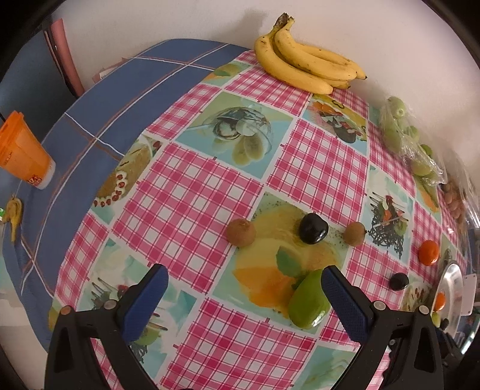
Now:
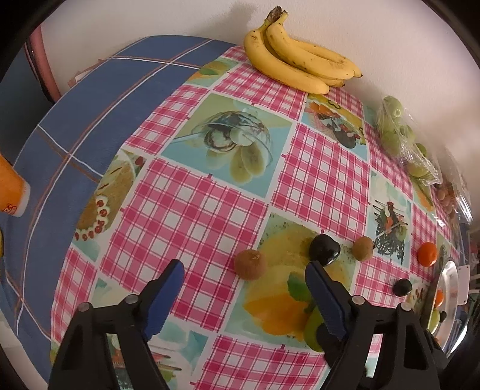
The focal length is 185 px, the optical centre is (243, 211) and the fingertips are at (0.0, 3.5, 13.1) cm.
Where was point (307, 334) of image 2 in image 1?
[291, 312]
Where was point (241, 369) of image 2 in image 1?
[224, 337]
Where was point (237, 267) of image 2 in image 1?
[229, 234]
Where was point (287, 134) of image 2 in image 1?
[288, 127]
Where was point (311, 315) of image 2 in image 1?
[296, 291]
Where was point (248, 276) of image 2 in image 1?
[237, 241]
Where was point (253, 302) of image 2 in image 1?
[241, 270]
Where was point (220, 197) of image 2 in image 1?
[222, 175]
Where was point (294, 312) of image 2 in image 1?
[281, 285]
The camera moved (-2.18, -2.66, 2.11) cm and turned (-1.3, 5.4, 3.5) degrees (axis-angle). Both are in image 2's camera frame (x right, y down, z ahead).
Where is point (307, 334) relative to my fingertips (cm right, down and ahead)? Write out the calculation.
In image 1: (291, 312)
Lens distortion: too large to triangulate
Depth ≈ 12.3 cm
Right of the camera ≈ 5.4 cm
Down from the camera ≈ 10.4 cm
From the fingertips = (right, down, depth) - fingertips = (5.4, 10.4, 12.3) - (0.0, 3.5, 13.1) = (5.4, 6.9, -0.8) cm
Is that point where the fingertips would close? no
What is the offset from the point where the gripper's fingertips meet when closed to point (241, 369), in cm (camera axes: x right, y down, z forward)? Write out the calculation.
In image 1: (224, 337)
Lens distortion: too large to triangulate
Depth ≈ 11.9 cm
Right of the camera ≈ -0.1 cm
Down from the camera ≈ 14.0 cm
From the fingertips = (right, down, depth) - fingertips = (-0.1, 14.0, 11.9) - (0.0, 3.5, 13.1) = (-0.1, 10.5, -1.2) cm
Is that point where the fingertips would close? no
